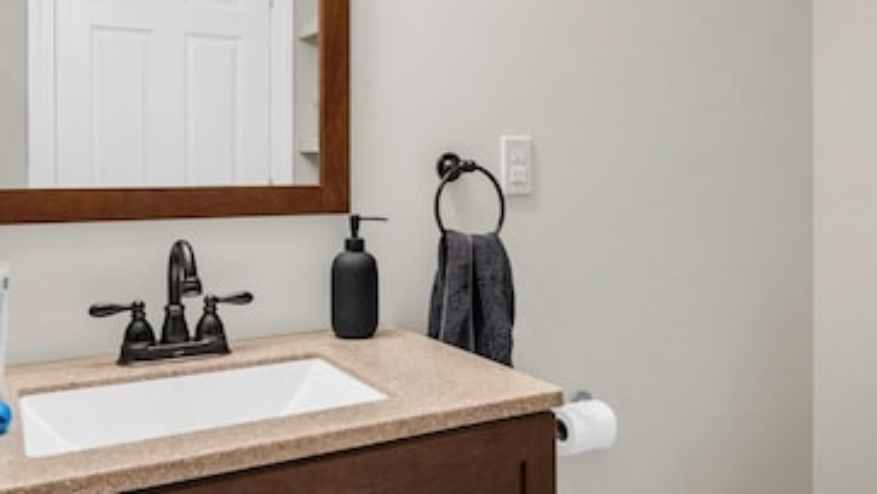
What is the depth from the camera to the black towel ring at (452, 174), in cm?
160.9
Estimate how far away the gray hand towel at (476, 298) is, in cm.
149.2
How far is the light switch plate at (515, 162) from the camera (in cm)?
170.1
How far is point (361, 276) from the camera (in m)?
1.400
